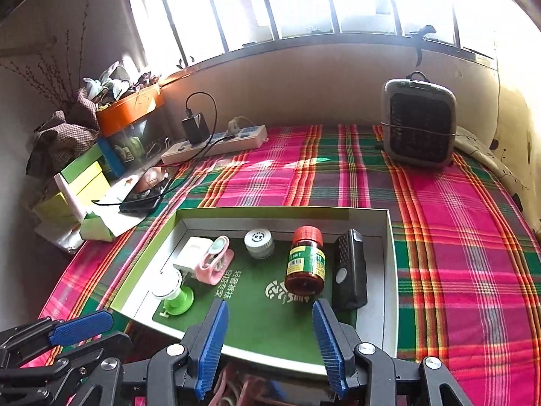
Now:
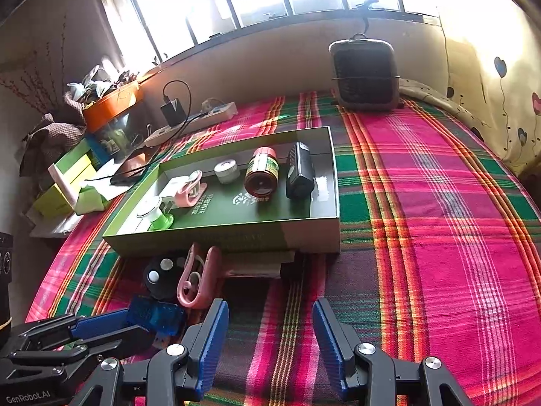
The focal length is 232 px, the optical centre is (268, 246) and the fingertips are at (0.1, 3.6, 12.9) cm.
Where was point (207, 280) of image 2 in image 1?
out of view
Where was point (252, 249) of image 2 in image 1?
[288, 374]
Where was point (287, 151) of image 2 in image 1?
[336, 235]
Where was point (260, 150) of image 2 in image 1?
[305, 233]
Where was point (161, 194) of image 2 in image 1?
[178, 258]
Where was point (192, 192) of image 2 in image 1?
[217, 267]
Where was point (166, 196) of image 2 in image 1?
[185, 267]
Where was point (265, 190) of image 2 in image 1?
[308, 292]
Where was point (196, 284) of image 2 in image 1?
out of view
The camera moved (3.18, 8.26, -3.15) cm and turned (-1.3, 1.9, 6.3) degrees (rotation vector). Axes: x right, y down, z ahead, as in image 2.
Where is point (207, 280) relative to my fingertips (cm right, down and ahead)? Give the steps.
In image 1: out of view, so can't triangulate
Estimated depth ≈ 15.5 cm
Right of the camera = (x - centre x) * depth / focal length = (207 - 268) * 15.5 / 232 = -4.1 cm
Down from the camera = (y - centre y) * depth / focal length = (280 - 246) * 15.5 / 232 = 2.3 cm
From the fingertips = (right, down, depth) - fingertips = (-4.1, 2.3, 15.5) - (0.1, 3.6, 12.9) = (-4.2, -1.3, 2.6) cm
Is that point where the fingertips would close? no
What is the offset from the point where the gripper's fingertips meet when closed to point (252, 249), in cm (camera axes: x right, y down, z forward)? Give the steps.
In image 1: (288, 374)
Lens distortion: too large to triangulate
Estimated depth ≈ 17.4 cm
Right of the camera = (x - centre x) * depth / focal length = (252 - 268) * 17.4 / 232 = -1.2 cm
Down from the camera = (y - centre y) * depth / focal length = (249 - 246) * 17.4 / 232 = 0.2 cm
From the fingertips = (right, down, depth) - fingertips = (-1.2, 0.2, 17.4) - (0.1, 3.6, 12.9) = (-1.3, -3.4, 4.5) cm
Is that point where the fingertips would close? no
